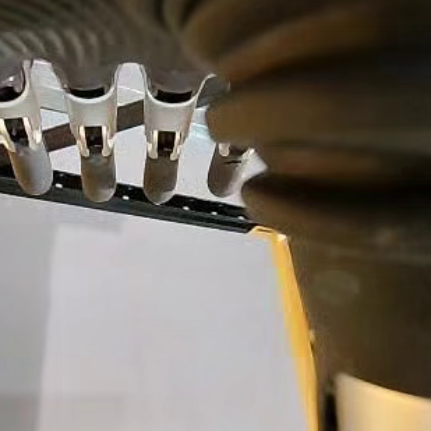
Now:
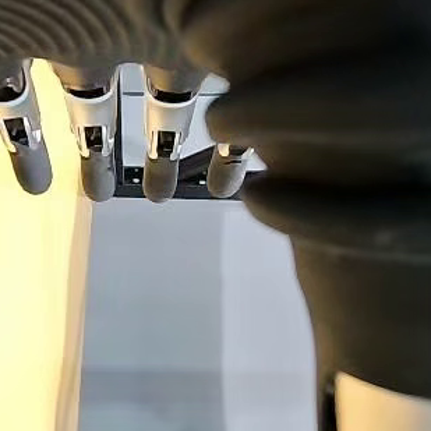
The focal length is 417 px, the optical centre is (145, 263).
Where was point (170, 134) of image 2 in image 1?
on the gripper
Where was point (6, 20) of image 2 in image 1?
on the gripper
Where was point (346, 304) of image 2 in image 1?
on the gripper
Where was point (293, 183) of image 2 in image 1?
on the gripper
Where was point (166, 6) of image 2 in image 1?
on the gripper
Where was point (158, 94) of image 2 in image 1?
on the gripper
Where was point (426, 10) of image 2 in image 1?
on the gripper
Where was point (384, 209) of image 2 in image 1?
on the gripper
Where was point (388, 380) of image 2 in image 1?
on the gripper
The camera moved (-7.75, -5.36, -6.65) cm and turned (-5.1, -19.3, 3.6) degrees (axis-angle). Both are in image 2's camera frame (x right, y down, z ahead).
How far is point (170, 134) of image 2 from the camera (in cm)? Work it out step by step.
In image 1: it moves with the camera, so can't triangulate
Estimated depth ≈ 14.0 cm
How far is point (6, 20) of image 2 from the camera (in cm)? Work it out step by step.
In image 1: it moves with the camera, so can't triangulate
Estimated depth ≈ 7.8 cm
